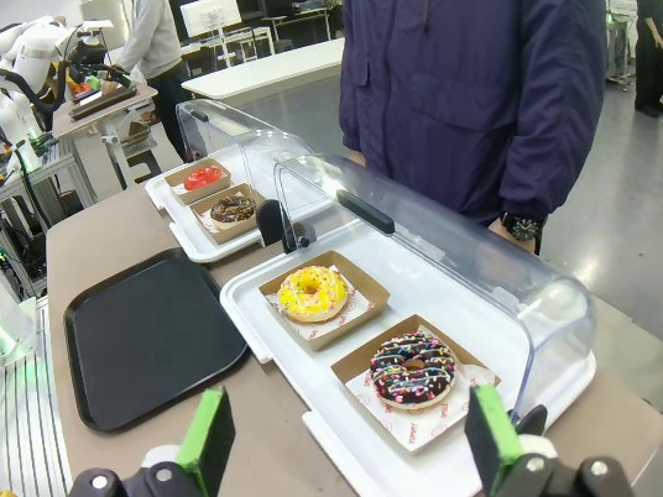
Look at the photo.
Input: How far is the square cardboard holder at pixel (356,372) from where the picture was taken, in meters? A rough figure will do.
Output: 0.50 m
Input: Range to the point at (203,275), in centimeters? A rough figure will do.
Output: 71 cm
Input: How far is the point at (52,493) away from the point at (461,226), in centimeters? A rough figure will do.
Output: 73 cm
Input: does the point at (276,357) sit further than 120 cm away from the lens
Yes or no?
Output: No
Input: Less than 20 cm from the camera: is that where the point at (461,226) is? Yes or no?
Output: No
